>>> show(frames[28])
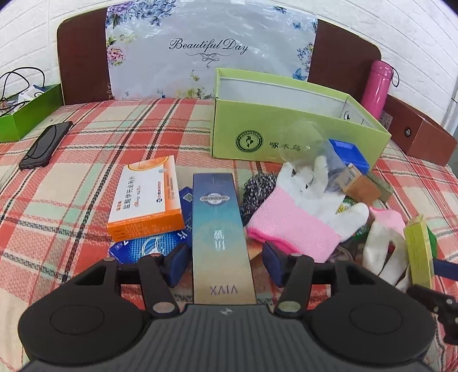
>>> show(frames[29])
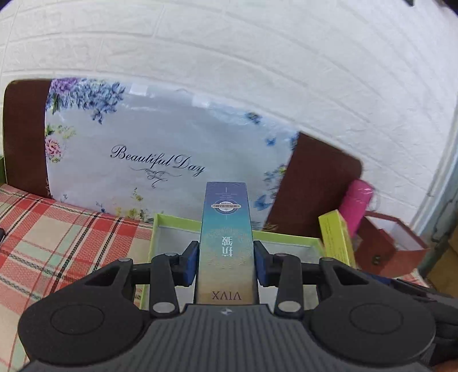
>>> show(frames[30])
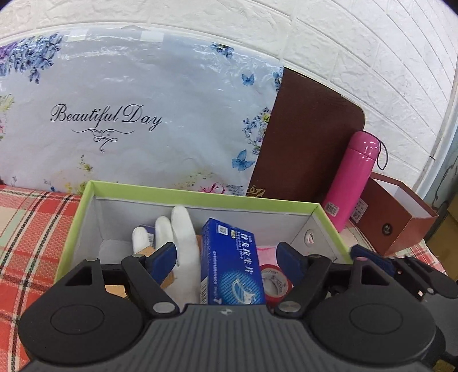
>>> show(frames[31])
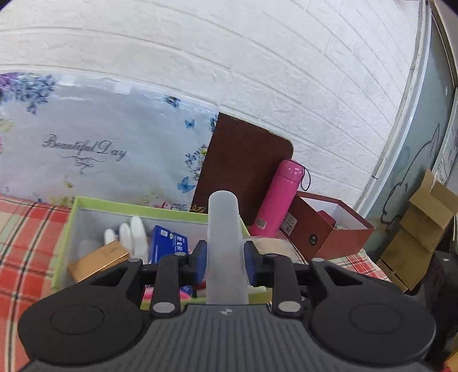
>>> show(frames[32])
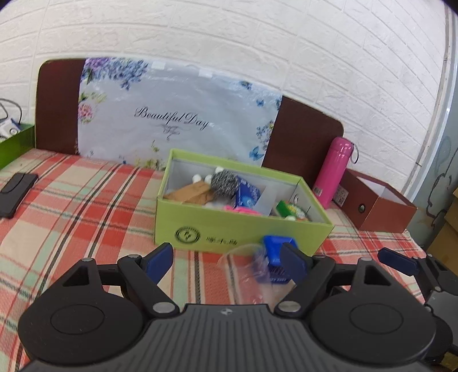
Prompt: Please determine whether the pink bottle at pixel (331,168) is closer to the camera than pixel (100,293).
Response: no

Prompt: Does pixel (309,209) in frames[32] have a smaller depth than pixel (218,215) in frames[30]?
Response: no

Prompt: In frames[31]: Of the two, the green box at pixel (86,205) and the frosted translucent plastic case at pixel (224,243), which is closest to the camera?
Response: the frosted translucent plastic case

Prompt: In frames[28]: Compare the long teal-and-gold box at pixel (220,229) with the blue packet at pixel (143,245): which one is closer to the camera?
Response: the long teal-and-gold box

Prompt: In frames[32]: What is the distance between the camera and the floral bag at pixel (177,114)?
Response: about 45.0 cm

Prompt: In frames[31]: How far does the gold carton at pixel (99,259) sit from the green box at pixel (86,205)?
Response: about 9.5 cm

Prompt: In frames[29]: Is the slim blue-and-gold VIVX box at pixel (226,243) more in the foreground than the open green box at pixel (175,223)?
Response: yes

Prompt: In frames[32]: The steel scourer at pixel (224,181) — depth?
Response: about 33.3 cm

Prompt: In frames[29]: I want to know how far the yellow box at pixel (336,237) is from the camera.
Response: about 16.7 cm

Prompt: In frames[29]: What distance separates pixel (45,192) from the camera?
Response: about 34.6 cm

